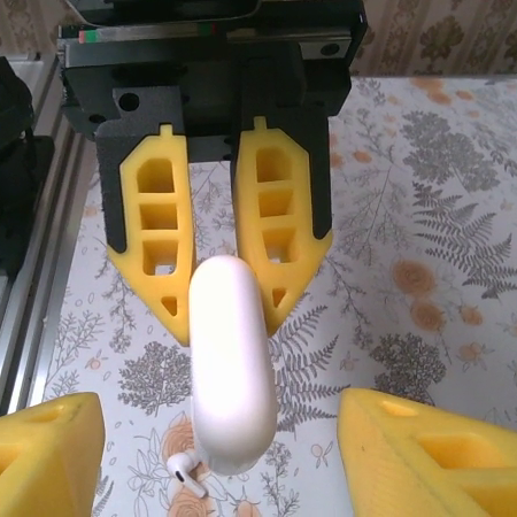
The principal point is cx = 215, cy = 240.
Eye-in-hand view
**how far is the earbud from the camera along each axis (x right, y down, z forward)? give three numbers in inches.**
(-0.9, 5.9, 11.8)

